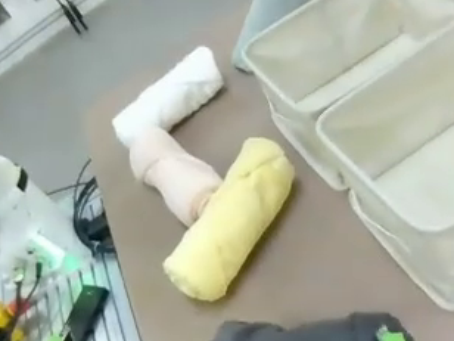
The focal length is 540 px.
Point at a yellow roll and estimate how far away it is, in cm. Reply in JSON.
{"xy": [243, 207], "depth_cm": 65.5}
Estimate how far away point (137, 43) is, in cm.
339.5
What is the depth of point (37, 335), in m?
0.999
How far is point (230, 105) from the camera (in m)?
0.921
